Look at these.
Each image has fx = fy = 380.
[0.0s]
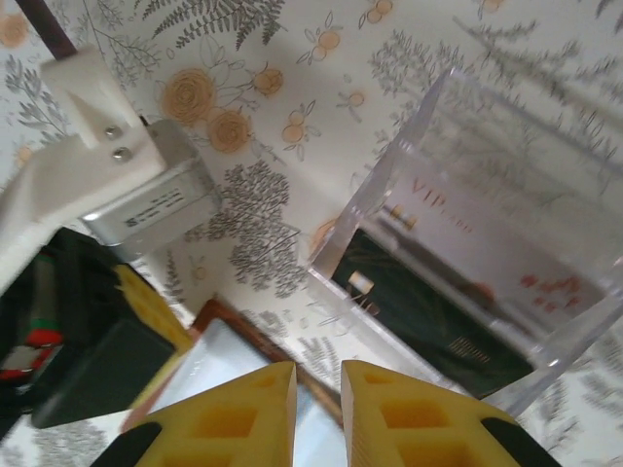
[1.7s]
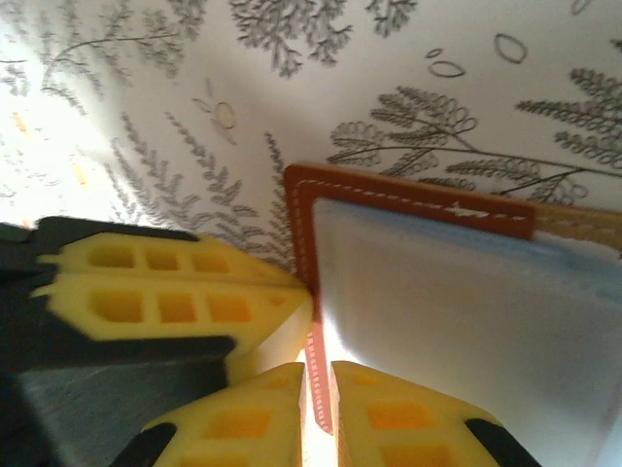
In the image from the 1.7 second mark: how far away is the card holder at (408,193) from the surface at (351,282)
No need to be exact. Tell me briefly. Just about 0.03 metres.
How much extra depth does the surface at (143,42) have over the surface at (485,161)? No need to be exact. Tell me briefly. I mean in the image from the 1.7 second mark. Something like 0.04 metres.
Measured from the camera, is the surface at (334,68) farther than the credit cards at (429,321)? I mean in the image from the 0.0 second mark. Yes
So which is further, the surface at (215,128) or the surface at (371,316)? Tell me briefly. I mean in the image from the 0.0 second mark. Farther: the surface at (215,128)
